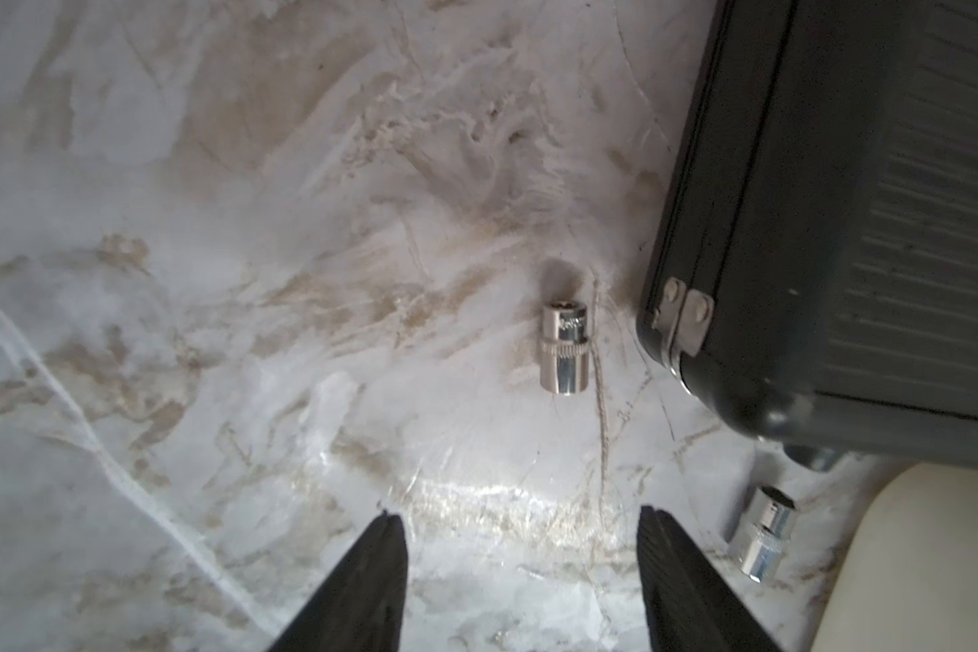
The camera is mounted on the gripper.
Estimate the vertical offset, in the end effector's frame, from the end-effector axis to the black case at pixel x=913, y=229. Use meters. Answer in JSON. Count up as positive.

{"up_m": 0.057}

